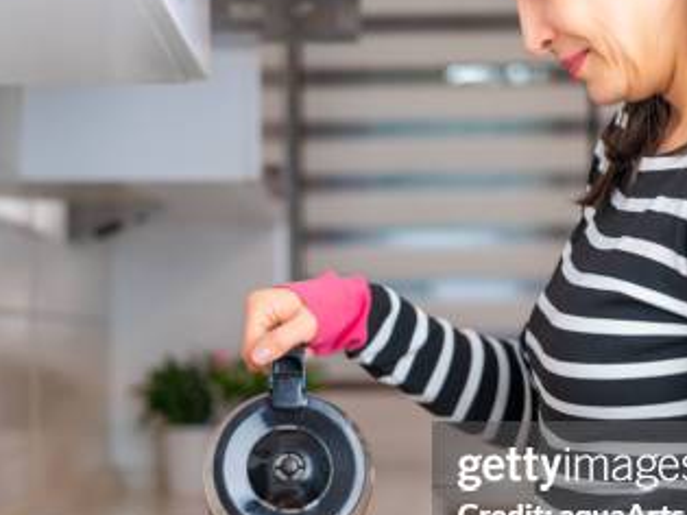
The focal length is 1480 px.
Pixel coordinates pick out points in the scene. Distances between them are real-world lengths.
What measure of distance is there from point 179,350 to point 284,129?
2.15 ft

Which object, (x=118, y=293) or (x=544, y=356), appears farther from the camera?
(x=118, y=293)

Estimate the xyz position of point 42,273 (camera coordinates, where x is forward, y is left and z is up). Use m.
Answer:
(2.46, 0.50, -0.03)

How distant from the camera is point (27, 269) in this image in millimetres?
2345

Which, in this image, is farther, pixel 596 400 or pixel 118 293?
pixel 118 293

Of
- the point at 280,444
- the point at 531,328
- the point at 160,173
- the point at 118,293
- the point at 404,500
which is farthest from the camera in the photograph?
the point at 118,293

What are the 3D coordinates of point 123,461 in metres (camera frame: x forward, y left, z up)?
(3.08, 0.46, -0.43)

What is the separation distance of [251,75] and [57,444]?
2.85 ft

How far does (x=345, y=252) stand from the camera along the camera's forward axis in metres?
3.30

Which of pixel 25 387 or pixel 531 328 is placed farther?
pixel 25 387

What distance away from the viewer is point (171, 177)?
2.07 m

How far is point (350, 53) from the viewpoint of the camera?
131 inches

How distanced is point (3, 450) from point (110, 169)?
0.46 metres

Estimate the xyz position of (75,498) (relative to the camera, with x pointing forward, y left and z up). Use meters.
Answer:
(2.62, 0.48, -0.43)

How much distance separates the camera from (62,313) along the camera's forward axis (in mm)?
2605

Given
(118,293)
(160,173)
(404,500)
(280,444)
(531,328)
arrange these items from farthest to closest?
(118,293) > (404,500) > (160,173) > (531,328) > (280,444)

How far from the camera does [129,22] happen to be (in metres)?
1.25

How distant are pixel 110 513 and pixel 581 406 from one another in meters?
1.49

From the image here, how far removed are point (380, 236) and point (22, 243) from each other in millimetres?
1178

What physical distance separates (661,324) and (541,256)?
7.38ft

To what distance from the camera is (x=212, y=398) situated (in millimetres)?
2838

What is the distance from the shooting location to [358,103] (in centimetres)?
333

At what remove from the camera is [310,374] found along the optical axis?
290 centimetres
